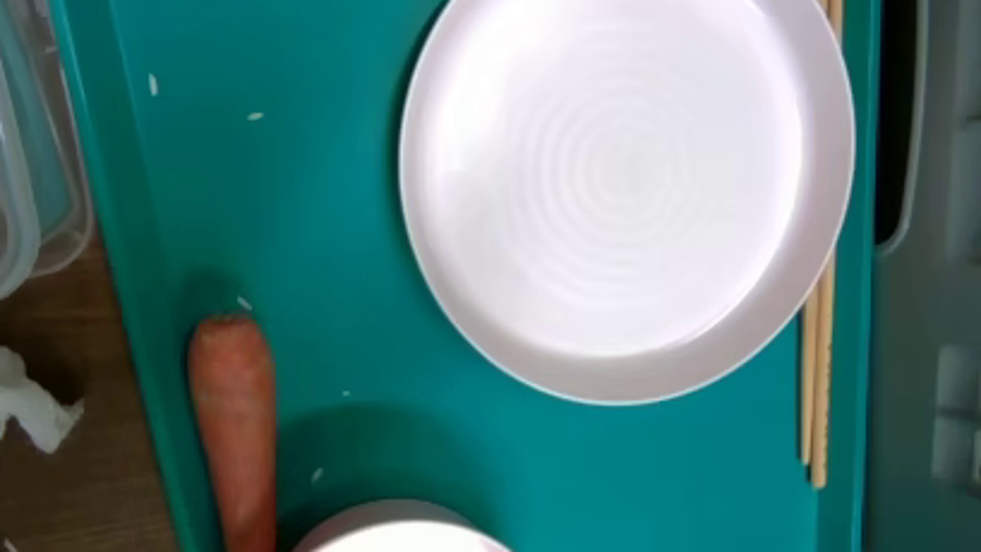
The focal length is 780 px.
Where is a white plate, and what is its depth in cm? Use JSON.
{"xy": [627, 135], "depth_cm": 30.6}
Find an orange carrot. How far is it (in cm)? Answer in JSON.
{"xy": [226, 356], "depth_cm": 26.9}
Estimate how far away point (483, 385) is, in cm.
32.5
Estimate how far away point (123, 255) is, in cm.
26.8
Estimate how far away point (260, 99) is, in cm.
27.5
